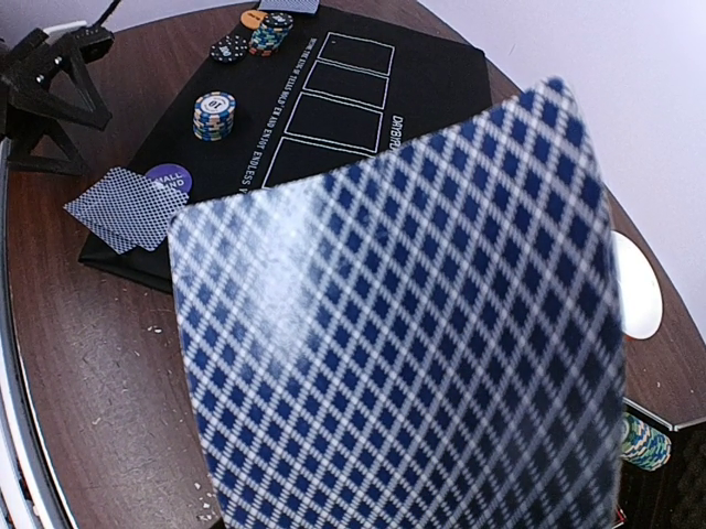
Tell me which of point [65, 457] and point [383, 55] sits nearer to the lens.
point [65, 457]
Tell me which of point [363, 152] and point [258, 228] sits nearer to the lens.
point [258, 228]
Tell me which of point [143, 474] and point [394, 44] sits nearer to the lens.
point [143, 474]
Tell me how far into the scene point [228, 104] sits, measured from the camera. Roughly is fine.
approximately 32 cm
Say how far point [383, 55] is from point [258, 228]. Roughly is fine.
approximately 50 cm
